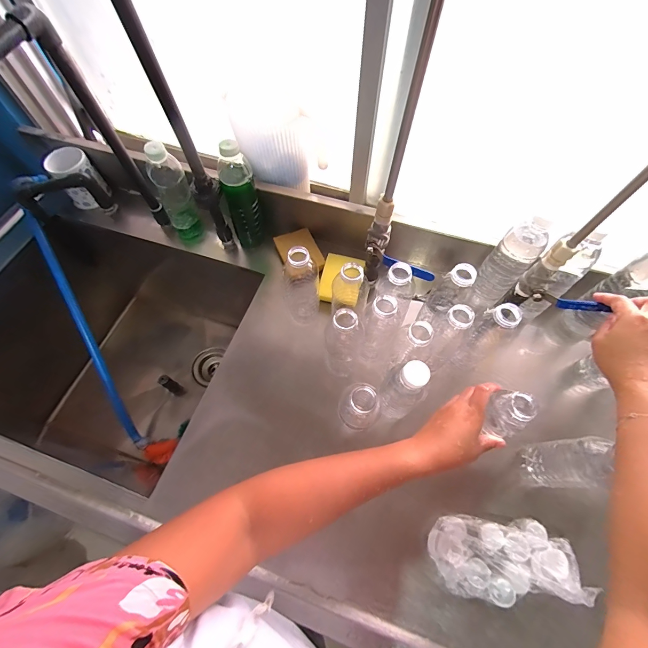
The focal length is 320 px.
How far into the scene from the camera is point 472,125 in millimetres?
494

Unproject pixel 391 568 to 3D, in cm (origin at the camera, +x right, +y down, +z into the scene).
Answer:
(9.3, 33.9, 44.6)

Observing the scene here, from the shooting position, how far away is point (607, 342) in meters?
0.384

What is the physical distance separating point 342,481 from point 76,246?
954mm

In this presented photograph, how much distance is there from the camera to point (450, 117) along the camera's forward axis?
0.495 meters

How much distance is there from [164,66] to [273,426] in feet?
1.717

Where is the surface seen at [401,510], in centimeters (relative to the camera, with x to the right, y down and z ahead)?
(11.5, 27.6, 47.6)

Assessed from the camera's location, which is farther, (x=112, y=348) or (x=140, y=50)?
(x=112, y=348)

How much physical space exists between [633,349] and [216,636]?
1.616 feet

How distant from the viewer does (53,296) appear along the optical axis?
76.3 cm

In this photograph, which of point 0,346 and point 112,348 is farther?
point 112,348

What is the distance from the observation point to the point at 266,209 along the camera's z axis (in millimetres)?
662

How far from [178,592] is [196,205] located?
61.3 centimetres

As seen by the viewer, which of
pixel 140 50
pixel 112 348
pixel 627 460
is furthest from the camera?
pixel 112 348

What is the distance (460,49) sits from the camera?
0.442 metres

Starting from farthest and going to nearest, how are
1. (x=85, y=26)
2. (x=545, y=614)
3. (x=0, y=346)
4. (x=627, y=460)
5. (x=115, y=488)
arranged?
1. (x=0, y=346)
2. (x=85, y=26)
3. (x=115, y=488)
4. (x=545, y=614)
5. (x=627, y=460)

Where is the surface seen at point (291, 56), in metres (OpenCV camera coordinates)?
(-0.061, -0.504, 0.608)

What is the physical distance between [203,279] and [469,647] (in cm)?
112.5

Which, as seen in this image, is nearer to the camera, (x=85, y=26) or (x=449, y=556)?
(x=449, y=556)

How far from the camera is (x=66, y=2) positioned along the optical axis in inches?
22.27

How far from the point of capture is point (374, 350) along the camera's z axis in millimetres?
579

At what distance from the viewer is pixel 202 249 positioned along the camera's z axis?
0.725 metres
